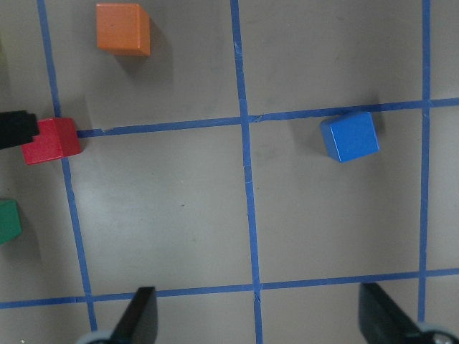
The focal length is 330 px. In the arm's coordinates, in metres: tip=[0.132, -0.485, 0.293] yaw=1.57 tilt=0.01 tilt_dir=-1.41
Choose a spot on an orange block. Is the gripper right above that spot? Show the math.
Orange block: at (123, 23)
Spot straight below the gripper: (243, 192)
Gap right in the picture ≈ -0.130 m
Gap up in the picture ≈ 0.204 m
Picture right, in the arm's axes = (cos(yaw), sin(yaw)) = (cos(1.57), sin(1.57)) = (0.001, 1.000)
Picture up, in the arm's axes = (-sin(yaw), cos(yaw)) = (-1.000, 0.001)
Move = gap right × picture right + gap up × picture up = -0.130 × (0.001, 1.000) + 0.204 × (-1.000, 0.001) = (-0.204, -0.130) m
Target = tip + move = (0.132, -0.485) + (-0.204, -0.130) = (-0.072, -0.615) m
Distance to move = √((-0.204)² + (-0.130)²) = 0.242 m
Lined up (within 0.02 m)? 0.242 ≥ 0.02, so no
